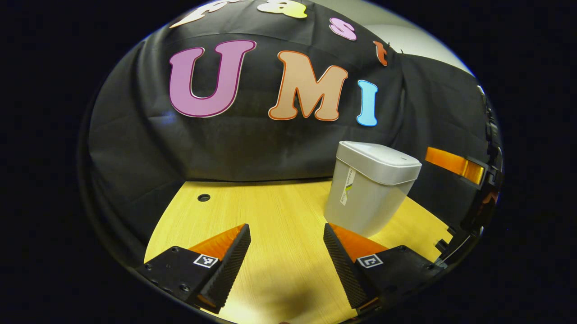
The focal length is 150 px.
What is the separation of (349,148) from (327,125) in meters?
0.278

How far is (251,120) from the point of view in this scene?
45.4 centimetres

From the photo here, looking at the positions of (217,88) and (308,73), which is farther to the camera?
(308,73)

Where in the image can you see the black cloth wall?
[135, 148]

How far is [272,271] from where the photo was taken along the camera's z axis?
0.819ft

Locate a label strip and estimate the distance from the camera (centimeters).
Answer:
(347, 186), 33.4 centimeters

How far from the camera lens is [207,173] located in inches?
20.53

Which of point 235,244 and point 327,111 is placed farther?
point 327,111

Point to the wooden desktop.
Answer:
(270, 211)

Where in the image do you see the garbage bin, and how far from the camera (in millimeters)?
(367, 194), 270 millimeters

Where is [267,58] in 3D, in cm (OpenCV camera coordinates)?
(-6.9, -40.5, 34.9)

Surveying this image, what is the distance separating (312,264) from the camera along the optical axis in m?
0.275

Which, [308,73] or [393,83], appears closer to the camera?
[308,73]

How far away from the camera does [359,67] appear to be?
1.523 ft

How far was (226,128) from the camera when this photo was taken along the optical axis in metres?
0.439

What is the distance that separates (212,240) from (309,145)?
1.732ft

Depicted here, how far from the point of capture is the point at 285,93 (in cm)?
43.5

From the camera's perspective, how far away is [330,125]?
21.93 inches

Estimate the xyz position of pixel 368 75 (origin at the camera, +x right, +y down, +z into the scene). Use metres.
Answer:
(0.394, -0.507, 0.496)

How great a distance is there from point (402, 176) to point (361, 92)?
0.520m

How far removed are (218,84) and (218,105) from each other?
3.18 inches
